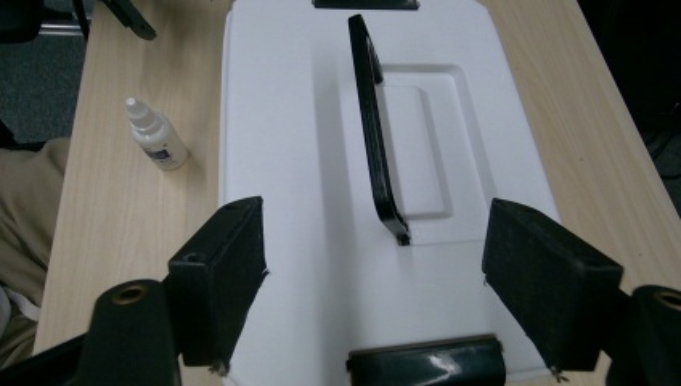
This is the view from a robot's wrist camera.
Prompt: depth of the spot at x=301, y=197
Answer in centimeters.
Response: I'd say 17.4 centimeters.

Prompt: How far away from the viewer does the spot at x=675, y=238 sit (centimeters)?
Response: It's about 35.3 centimeters away.

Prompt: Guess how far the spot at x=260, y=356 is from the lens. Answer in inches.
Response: Close to 5.6 inches.

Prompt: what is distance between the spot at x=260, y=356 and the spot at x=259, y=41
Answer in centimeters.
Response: About 17.5 centimeters apart.

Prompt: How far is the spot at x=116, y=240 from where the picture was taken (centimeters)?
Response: Maybe 29.2 centimeters.

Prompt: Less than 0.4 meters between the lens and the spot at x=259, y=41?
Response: yes

